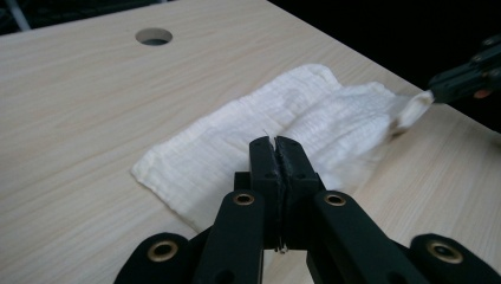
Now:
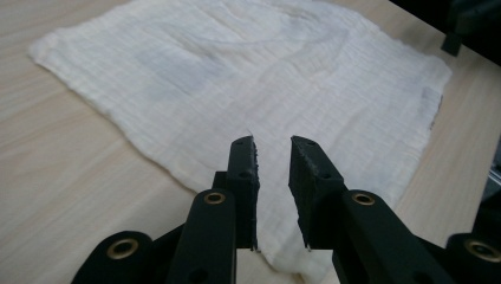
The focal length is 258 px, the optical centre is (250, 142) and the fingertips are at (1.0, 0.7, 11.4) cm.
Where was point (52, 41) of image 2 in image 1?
[151, 159]
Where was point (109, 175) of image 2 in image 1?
out of view
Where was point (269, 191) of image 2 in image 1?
out of view
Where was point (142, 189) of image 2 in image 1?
out of view
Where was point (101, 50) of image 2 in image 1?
[189, 164]
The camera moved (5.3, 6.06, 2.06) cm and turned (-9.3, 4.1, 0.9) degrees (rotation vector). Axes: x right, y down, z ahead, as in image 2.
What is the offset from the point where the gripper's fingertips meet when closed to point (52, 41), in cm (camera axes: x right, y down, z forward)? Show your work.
Match in image 1: (151, 159)
Lens distortion: small
Corrected for the turn = (151, 159) rotated by (9.3, -4.1, -0.9) degrees = (129, 119)
Disparity in y = 119 - 41 = 78 px
Pixels from centre = 119 - 142 = -23 px
Depth = (focal length · move down - pixels from centre · move ahead) / disparity = (258 · 6.06 - (-23) · 2.06) / 78 = (1563.48 - (-47.38)) / 78 = 1610.86 / 78 = 20.7 cm
Right of the camera ≈ -16.1 cm
Down from the camera ≈ -8.1 cm
From the fingertips = (right, down, depth) - fingertips = (-16.1, -8.1, 20.7) - (1.0, 0.7, 11.4) = (-17.1, -8.8, 9.3) cm
Would closing now pinch that exact spot? no
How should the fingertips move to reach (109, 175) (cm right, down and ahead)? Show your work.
Match in image 1: out of view, so can't triangulate
Depth by eye ≈ 16.5 cm
Right of the camera = (x - centre x) · depth / focal length = (109 - 250) · 16.5 / 258 = -9.0 cm
Down from the camera = (y - centre y) · depth / focal length = (175 - 142) · 16.5 / 258 = 2.1 cm
From the fingertips = (right, down, depth) - fingertips = (-9.0, 2.1, 16.5) - (1.0, 0.7, 11.4) = (-10.0, 1.4, 5.1) cm
Would closing now pinch that exact spot? no
